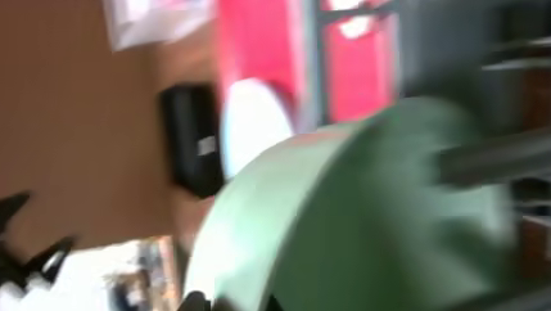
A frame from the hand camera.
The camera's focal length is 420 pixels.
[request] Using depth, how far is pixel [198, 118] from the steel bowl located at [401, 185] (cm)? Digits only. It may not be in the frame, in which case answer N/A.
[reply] N/A
[request] How far into the scene is the bowl located at [364, 248], counting from the camera (cm)? Digits only. It may not be in the frame, in which case answer N/A.
[reply] 15.9
[request] Where along the depth axis is pixel [91, 82], counting from the camera (cm)? Digits only.
[reply] 98.1
[request] Range to pixel [126, 18] (cm)? Digits only.
[reply] 74.6
